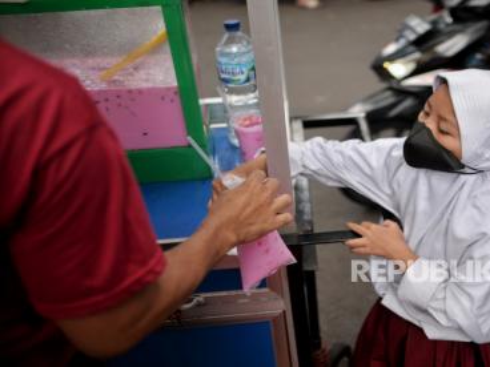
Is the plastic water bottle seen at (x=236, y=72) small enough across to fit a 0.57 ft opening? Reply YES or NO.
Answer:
YES
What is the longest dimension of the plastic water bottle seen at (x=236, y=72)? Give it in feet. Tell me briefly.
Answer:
close to 0.8 ft
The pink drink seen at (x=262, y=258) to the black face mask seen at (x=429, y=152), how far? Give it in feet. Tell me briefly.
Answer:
Around 1.1 ft.
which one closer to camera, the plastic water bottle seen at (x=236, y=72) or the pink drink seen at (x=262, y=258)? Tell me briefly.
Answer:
The pink drink, by the look of it.
